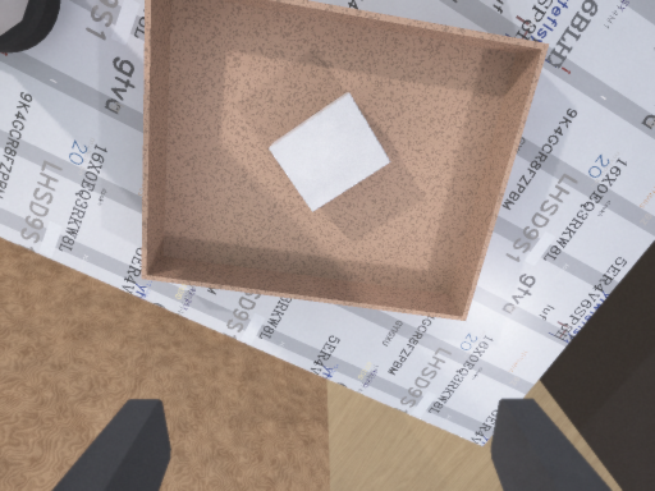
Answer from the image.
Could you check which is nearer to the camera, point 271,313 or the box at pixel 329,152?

the box at pixel 329,152

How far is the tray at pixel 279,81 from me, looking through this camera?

approximately 12.4 in

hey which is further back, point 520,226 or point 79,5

point 520,226

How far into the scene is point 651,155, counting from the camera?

approximately 13.4 in

